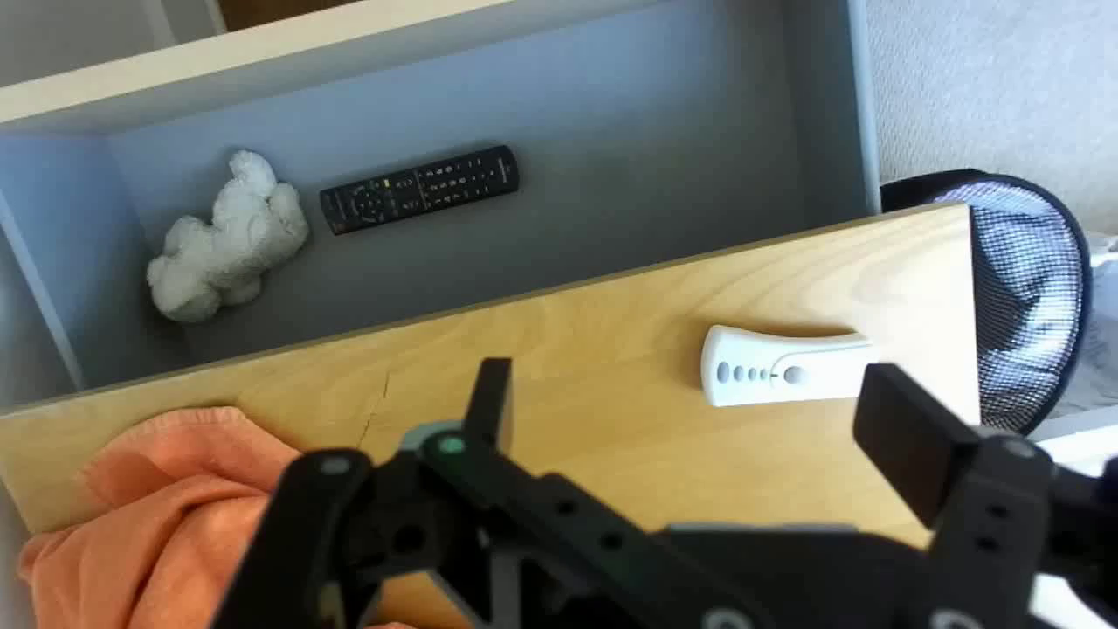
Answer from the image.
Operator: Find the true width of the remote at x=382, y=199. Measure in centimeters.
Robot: about 4.8 centimetres
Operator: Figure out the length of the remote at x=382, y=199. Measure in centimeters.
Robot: about 21.1 centimetres
